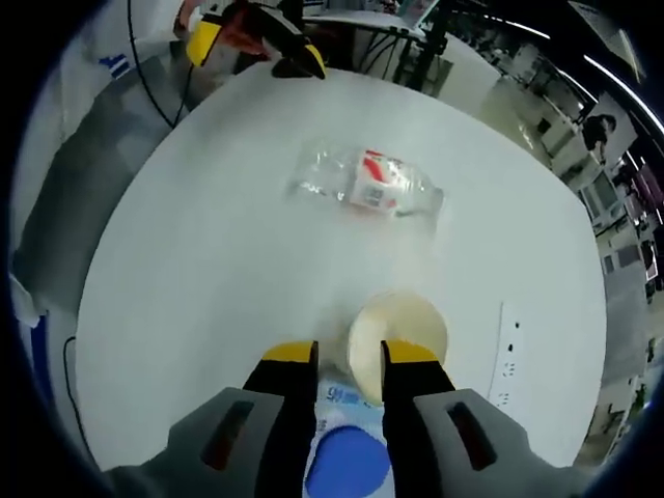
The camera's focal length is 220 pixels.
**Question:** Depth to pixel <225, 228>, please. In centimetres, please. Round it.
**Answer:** Around 21 centimetres

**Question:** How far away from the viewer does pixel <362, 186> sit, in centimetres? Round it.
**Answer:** Around 21 centimetres

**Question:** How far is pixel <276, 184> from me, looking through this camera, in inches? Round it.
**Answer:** Around 10 inches

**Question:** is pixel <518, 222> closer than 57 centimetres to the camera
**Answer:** Yes

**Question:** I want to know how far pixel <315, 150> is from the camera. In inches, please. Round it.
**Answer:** Around 11 inches

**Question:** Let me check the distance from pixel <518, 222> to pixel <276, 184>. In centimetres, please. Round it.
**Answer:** Around 39 centimetres

